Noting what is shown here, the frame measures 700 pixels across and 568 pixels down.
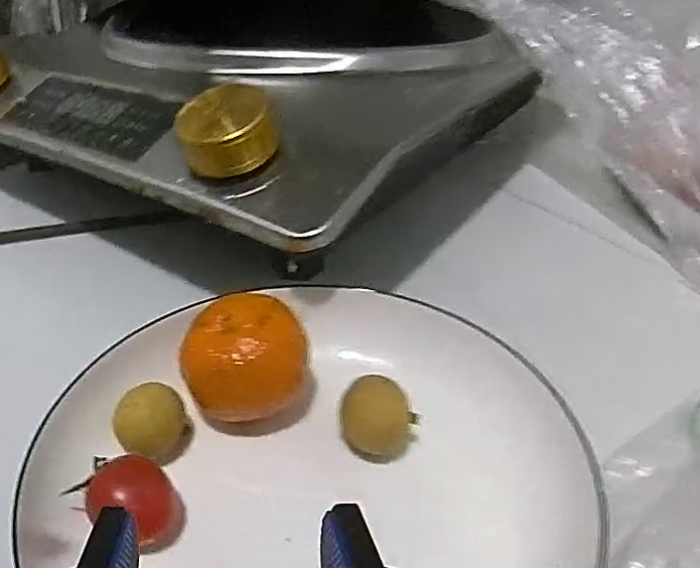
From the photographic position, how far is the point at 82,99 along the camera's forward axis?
30.6 cm

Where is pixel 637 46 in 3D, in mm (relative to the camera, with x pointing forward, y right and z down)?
(354, 192, -156)

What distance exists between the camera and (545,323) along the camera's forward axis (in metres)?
0.286

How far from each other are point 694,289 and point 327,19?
0.857 ft

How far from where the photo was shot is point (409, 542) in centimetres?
18.2

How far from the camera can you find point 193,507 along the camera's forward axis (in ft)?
0.610

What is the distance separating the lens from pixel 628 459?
0.213m

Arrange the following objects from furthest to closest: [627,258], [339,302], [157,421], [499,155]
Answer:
[499,155] → [627,258] → [339,302] → [157,421]

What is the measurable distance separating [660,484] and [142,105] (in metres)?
0.285

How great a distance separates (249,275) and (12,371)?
12.2cm

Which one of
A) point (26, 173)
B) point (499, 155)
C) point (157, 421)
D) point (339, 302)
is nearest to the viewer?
point (157, 421)

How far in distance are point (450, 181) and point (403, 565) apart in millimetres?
272

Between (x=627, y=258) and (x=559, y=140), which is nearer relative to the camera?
(x=627, y=258)

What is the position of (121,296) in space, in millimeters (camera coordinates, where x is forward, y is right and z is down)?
(283, -109, 5)

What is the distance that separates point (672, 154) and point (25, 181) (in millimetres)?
416

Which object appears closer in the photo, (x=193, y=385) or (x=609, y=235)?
(x=193, y=385)

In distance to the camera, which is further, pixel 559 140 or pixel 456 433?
pixel 559 140

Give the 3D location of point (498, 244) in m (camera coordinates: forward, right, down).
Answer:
(0.340, 0.083, -0.023)

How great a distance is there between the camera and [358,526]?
108mm

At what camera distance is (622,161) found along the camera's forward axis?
351mm

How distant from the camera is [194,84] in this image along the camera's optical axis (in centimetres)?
30.0

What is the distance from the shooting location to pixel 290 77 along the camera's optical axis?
305 mm

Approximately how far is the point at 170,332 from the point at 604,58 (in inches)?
12.14
